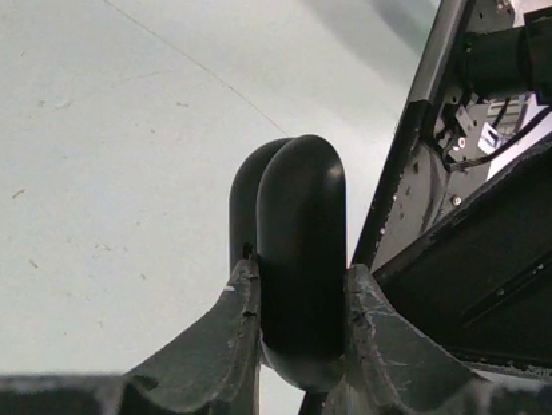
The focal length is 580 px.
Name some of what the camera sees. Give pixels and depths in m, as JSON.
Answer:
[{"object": "pale worktop", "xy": [40, 242], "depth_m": 0.315}, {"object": "black charging case", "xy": [301, 196], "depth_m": 0.136}]

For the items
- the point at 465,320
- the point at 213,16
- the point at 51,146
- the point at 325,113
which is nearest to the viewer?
the point at 465,320

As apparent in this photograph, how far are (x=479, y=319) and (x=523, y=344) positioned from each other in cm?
1.1

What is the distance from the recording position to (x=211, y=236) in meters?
0.380

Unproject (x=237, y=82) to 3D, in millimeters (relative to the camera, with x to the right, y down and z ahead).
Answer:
(-26, -85, 391)

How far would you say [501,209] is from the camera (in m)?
0.136

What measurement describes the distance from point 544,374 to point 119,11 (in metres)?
0.302

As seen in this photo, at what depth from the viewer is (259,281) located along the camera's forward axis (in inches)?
5.39

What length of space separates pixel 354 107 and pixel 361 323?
377 mm

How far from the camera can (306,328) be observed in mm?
108

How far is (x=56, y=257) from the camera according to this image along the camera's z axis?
0.320m

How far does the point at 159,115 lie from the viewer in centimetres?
35.7

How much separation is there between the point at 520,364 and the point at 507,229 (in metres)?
0.032

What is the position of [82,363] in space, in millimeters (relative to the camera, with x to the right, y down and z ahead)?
(-108, 87, 329)

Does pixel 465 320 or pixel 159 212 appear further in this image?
pixel 159 212

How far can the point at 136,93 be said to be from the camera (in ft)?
1.140

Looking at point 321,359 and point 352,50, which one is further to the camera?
point 352,50

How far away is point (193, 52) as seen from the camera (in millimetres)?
370
